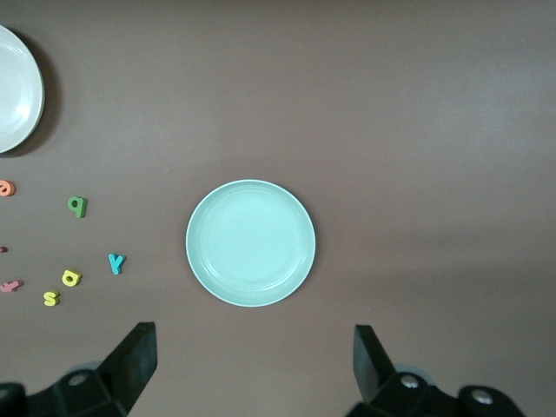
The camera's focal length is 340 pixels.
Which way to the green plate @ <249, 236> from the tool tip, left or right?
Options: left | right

left

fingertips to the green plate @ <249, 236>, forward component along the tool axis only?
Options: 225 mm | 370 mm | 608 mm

370 mm

